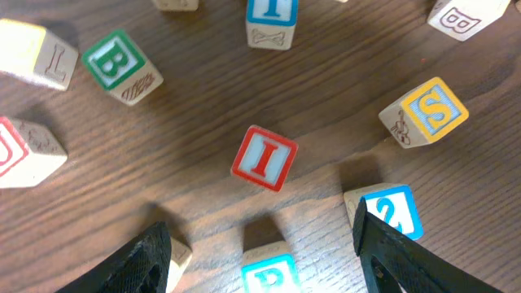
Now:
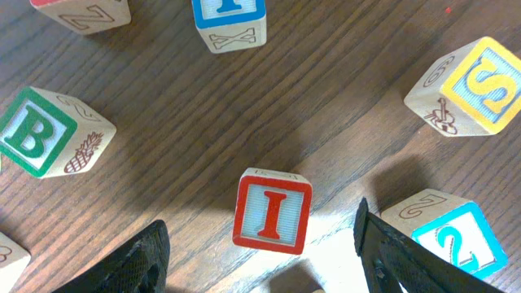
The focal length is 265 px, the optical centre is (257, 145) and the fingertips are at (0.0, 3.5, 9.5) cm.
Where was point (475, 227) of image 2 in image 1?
[405, 204]
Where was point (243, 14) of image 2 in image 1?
[280, 21]
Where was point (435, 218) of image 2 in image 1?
[378, 190]
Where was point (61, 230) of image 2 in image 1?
[97, 144]
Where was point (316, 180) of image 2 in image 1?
[301, 155]
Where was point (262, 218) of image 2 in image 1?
[257, 159]
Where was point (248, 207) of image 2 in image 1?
[249, 148]
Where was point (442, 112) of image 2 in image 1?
[401, 123]
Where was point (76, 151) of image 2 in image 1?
[135, 83]
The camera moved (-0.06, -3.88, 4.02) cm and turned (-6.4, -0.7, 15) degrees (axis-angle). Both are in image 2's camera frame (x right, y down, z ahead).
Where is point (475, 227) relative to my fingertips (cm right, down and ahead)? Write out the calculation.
In image 1: (405, 204)
Lens distortion: small
Without the rotation = (405, 204) rotated by (6.4, 0.7, -15) degrees = (414, 134)
Disparity in y = 134 - 227 = -93 px
Pixels from centre = 134 - 145 = -11 px
Depth = (focal length * move down - pixels from centre * move ahead) / disparity = (265 * (-3.88) - (-11) * 4.02) / (-93) = (-1028.2 - (-44.22)) / (-93) = -983.98 / (-93) = 10.6 cm
Right of the camera = (x - centre x) * depth / focal length = (475 - 257) * 10.6 / 265 = 8.7 cm
Down from the camera = (y - centre y) * depth / focal length = (227 - 145) * 10.6 / 265 = 3.3 cm
Offset = (right, down, depth) - fingertips = (8.7, 3.3, 10.6) - (0.0, 3.5, 9.5) = (8.7, -0.2, 1.1) cm
Between the fingers? no
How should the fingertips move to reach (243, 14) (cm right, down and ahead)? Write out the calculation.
In image 1: (280, 21)
Lens distortion: small
Without the rotation = (280, 21) rotated by (6.4, 0.7, -15) degrees = (246, -19)
Disparity in y = -19 - 14 = -33 px
Pixels from centre = -19 - 145 = -164 px
Depth = (focal length * move down - pixels from centre * move ahead) / disparity = (265 * (-3.88) - (-164) * 4.02) / (-33) = (-1028.2 - (-659.28)) / (-33) = -368.92 / (-33) = 11.2 cm
Right of the camera = (x - centre x) * depth / focal length = (243 - 257) * 11.2 / 265 = -0.6 cm
Down from the camera = (y - centre y) * depth / focal length = (14 - 145) * 11.2 / 265 = -5.5 cm
Offset = (right, down, depth) - fingertips = (-0.6, -5.5, 11.2) - (0.0, 3.5, 9.5) = (-0.6, -9.0, 1.7) cm
Between the fingers? no
